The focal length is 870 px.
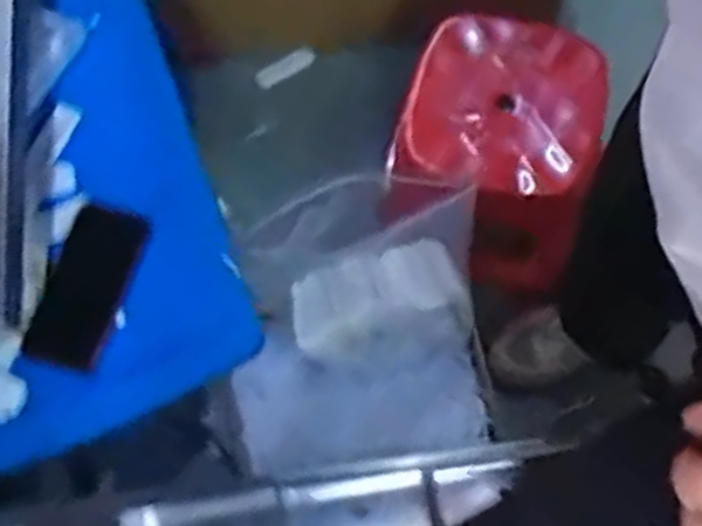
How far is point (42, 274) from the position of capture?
880mm

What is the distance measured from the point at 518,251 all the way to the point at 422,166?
0.150 metres

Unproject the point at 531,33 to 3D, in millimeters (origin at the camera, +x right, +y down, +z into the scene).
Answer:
(215, -272, 1041)

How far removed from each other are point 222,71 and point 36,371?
0.625 meters

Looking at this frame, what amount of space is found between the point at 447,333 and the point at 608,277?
8.59 inches

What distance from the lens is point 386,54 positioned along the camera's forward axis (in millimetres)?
1436

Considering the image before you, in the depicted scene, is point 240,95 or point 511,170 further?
point 240,95

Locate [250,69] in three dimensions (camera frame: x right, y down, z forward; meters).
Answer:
(-0.148, -0.289, 1.349)

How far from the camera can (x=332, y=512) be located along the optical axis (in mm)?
930

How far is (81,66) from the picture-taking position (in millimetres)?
936

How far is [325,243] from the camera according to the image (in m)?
0.991

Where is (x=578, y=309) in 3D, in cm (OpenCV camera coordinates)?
(27.0, 5.4, 101.7)

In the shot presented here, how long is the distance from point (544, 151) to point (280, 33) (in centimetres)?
52.8

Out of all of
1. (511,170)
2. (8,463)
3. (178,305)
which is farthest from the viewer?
(511,170)

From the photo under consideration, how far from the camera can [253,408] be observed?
1.157 m

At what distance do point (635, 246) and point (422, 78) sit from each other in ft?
1.063

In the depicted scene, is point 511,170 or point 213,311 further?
point 511,170

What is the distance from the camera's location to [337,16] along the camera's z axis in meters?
1.411

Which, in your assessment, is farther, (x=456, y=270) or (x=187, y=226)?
(x=456, y=270)

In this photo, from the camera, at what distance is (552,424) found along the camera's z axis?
118.2 cm

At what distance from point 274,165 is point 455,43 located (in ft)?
1.349

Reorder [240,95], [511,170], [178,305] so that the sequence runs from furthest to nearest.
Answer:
[240,95] → [511,170] → [178,305]

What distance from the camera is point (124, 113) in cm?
94.6
